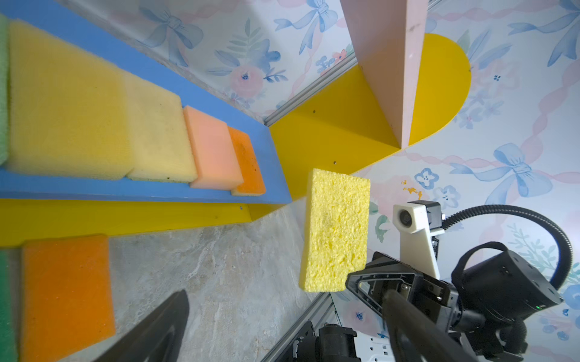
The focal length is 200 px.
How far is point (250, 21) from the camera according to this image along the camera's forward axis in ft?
1.817

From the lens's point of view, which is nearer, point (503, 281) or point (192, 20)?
point (503, 281)

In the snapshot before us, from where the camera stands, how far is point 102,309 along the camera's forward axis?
0.240 metres

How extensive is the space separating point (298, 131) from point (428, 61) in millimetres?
273

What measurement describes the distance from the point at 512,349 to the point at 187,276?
0.452 m

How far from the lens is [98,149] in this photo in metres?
0.166

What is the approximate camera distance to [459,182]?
1.981 ft

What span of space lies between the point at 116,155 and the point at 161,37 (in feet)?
1.626

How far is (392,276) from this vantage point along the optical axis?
236mm

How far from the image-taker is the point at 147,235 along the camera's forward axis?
12.98 inches

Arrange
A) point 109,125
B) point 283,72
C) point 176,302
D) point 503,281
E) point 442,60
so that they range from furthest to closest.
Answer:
point 283,72 → point 442,60 → point 503,281 → point 109,125 → point 176,302

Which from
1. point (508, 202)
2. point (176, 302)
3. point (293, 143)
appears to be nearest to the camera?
point (176, 302)

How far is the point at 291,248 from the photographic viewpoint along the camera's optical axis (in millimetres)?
682

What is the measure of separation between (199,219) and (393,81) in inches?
15.14

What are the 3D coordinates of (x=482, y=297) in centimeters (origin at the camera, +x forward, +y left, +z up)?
(23.7, -23.2, -12.2)

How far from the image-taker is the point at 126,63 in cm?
24.9

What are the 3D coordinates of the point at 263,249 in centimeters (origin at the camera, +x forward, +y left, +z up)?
(55.7, 6.0, -16.2)

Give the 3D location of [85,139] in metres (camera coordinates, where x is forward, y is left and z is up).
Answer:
(0.161, 0.159, 0.035)

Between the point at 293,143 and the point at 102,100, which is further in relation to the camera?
the point at 293,143

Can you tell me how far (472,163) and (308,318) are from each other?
25.32 inches

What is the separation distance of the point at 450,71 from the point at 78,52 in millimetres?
498

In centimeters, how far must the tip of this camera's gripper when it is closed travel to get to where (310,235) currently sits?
12.1

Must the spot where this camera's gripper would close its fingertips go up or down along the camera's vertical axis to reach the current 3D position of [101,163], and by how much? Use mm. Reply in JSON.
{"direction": "up", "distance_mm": 69}

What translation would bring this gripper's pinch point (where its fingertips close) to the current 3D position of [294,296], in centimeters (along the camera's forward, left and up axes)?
(49.5, -2.8, -25.1)

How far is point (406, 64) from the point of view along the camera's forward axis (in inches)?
6.04

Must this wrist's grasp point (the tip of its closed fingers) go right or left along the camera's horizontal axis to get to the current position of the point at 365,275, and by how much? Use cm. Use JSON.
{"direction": "right", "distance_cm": 9.3}

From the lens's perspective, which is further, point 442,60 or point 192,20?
point 192,20
